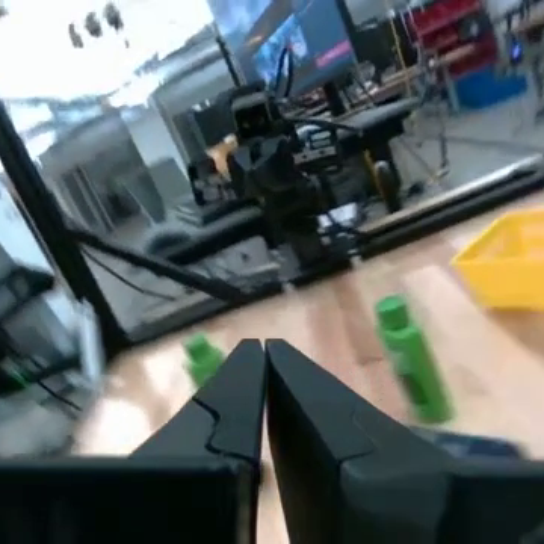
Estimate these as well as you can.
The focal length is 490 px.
Operator: How far does the TCP still need to travel forward to reach the level of the short green bottle located at (402, 337)? A rough figure will do.
Robot: 21 centimetres.
Operator: Tell me the sideways offset of the short green bottle located at (402, 337) relative to the end effector. A rough figure will do.
Robot: Right 12 centimetres.
